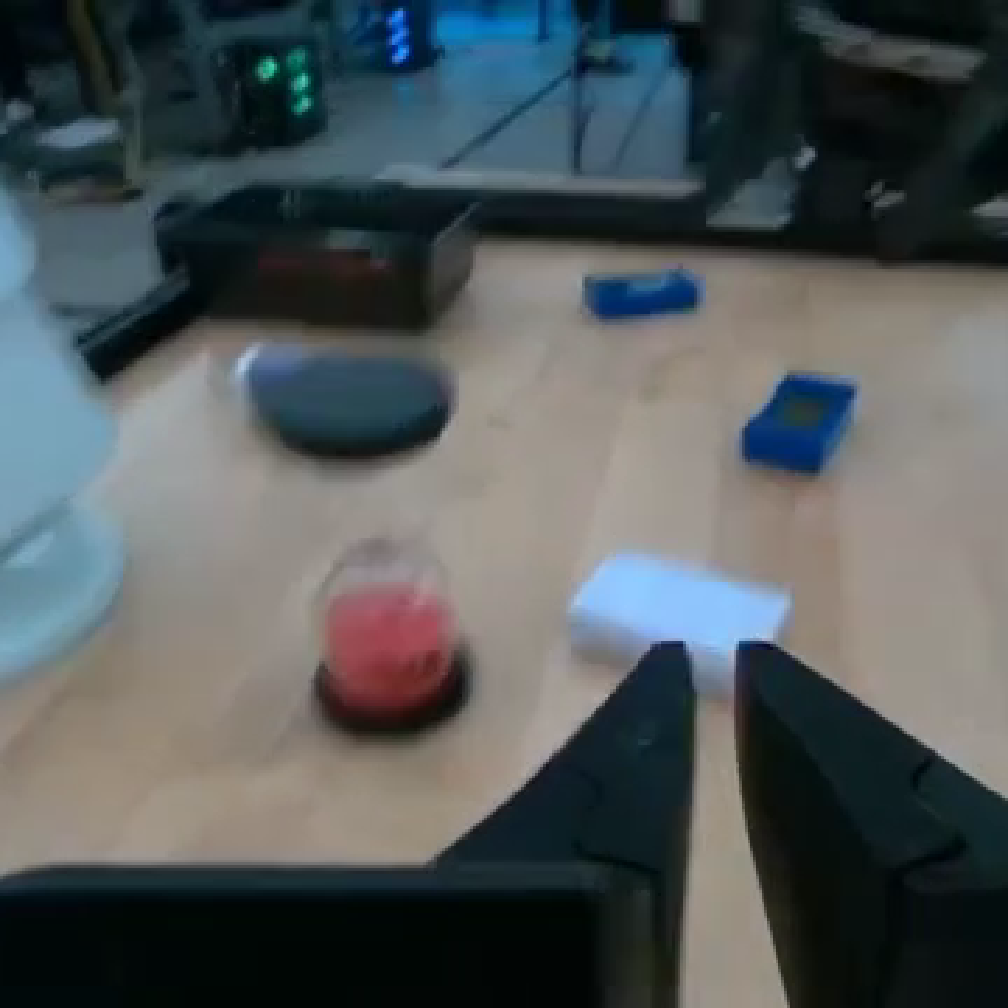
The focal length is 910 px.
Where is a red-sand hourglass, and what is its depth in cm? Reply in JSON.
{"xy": [396, 676], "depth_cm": 24.6}
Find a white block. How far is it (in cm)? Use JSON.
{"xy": [651, 600], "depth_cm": 27.8}
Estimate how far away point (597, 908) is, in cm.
3.5
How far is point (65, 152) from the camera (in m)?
3.693
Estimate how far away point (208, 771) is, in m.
0.241
